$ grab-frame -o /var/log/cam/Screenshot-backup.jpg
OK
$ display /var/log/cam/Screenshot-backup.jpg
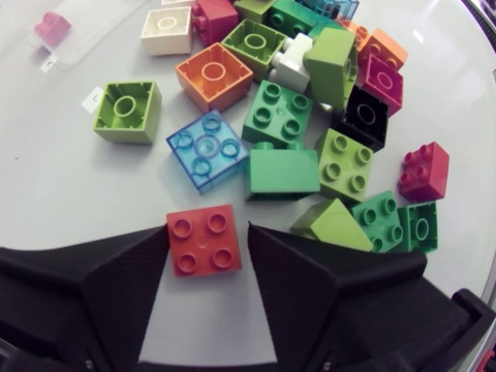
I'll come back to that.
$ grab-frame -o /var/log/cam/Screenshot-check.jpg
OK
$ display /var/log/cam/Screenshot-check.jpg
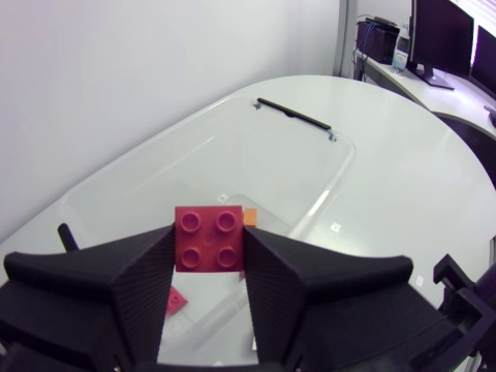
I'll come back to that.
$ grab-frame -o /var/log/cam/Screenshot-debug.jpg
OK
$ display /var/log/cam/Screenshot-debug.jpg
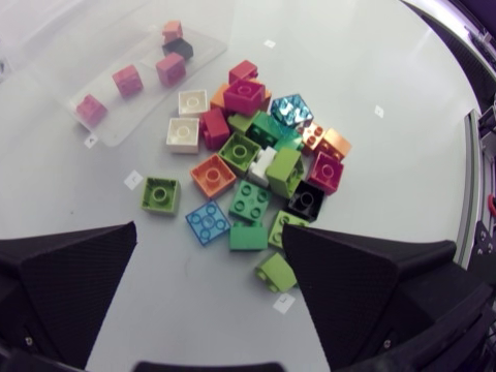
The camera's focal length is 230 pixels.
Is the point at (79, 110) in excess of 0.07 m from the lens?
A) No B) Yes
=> B)
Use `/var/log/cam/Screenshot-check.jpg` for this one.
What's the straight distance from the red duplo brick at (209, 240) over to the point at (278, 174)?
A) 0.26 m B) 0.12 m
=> A)
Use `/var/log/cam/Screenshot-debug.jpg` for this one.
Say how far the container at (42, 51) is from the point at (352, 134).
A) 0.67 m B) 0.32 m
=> B)
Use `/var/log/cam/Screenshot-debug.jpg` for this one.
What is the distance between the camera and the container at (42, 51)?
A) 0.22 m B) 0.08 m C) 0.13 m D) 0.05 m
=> B)
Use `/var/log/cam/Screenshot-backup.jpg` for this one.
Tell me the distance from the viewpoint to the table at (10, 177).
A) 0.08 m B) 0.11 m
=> B)
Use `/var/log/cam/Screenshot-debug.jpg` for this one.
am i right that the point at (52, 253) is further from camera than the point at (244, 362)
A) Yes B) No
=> B)
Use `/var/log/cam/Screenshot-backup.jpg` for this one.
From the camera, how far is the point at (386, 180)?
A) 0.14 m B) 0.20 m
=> A)
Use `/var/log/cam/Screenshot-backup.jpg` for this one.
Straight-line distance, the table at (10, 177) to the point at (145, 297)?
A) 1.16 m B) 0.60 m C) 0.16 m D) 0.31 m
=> C)
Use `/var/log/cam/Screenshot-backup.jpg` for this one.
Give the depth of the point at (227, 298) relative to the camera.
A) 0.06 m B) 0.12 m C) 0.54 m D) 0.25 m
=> B)
